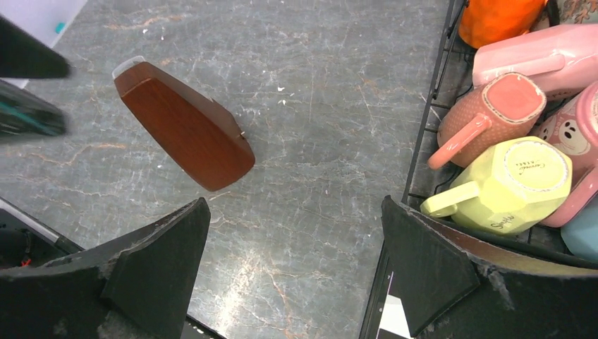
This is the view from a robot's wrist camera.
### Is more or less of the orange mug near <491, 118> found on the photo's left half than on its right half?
Less.

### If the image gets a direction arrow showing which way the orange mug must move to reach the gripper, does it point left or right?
Left.

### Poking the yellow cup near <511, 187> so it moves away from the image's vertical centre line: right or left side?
Left.

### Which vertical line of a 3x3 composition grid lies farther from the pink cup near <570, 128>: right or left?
Left.

